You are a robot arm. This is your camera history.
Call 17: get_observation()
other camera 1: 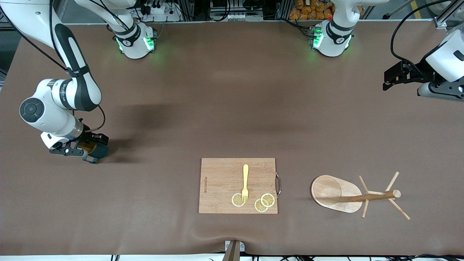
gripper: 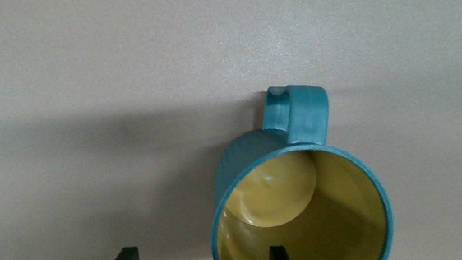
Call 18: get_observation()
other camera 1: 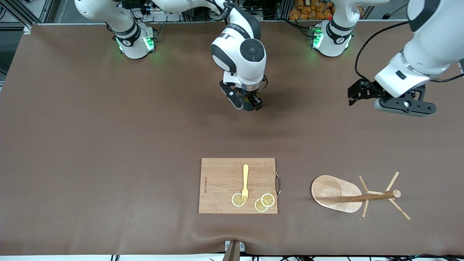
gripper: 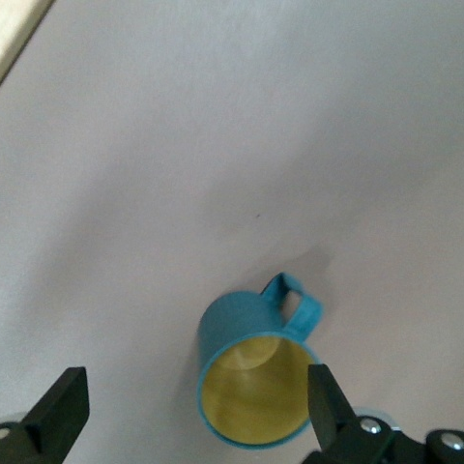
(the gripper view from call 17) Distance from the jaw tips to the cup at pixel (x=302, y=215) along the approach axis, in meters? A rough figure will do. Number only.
0.06
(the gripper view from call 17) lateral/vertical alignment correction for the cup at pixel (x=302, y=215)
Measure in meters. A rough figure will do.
0.07 right / 0.00 up
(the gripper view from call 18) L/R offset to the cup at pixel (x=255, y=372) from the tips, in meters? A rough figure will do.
0.04 right
